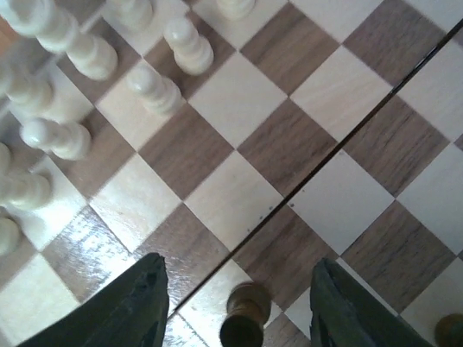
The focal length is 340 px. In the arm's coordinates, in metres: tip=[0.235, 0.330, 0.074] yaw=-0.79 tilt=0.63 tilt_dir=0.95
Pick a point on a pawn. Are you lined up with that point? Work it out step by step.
Pawn: at (68, 140)
Where the gripper would land if it went straight down: (255, 249)
Offset right in the image ~ -0.075 m
Offset up in the image ~ 0.043 m
Image right, in the arm's axes = (cos(yaw), sin(yaw)) = (cos(-0.79), sin(-0.79)) = (0.704, -0.710)
Image up, in the arm's axes = (-sin(yaw), cos(yaw)) = (0.710, 0.704)
Move = offset right * image right + offset up * image up = -0.075 * (0.704, -0.710) + 0.043 * (0.710, 0.704) = (-0.022, 0.084) m
Goal = tip + move = (0.235, 0.330) + (-0.022, 0.084) = (0.213, 0.414) m
Length of the move = sqrt((-0.022)**2 + 0.084**2) = 0.087 m
Lined up (within 0.02 m)? 0.087 >= 0.02, so no
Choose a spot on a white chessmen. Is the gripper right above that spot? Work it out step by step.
White chessmen: at (26, 6)
Where the gripper would land if it went straight down: (255, 249)
Offset right in the image ~ -0.065 m
Offset up in the image ~ 0.078 m
Image right, in the arm's axes = (cos(yaw), sin(yaw)) = (cos(-0.79), sin(-0.79)) = (0.704, -0.710)
Image up, in the arm's axes = (-sin(yaw), cos(yaw)) = (0.710, 0.704)
Move = offset right * image right + offset up * image up = -0.065 * (0.704, -0.710) + 0.078 * (0.710, 0.704) = (0.010, 0.101) m
Goal = tip + move = (0.235, 0.330) + (0.010, 0.101) = (0.245, 0.431) m
Length of the move = sqrt(0.010**2 + 0.101**2) = 0.101 m
Lined up (within 0.02 m)? 0.101 >= 0.02, so no
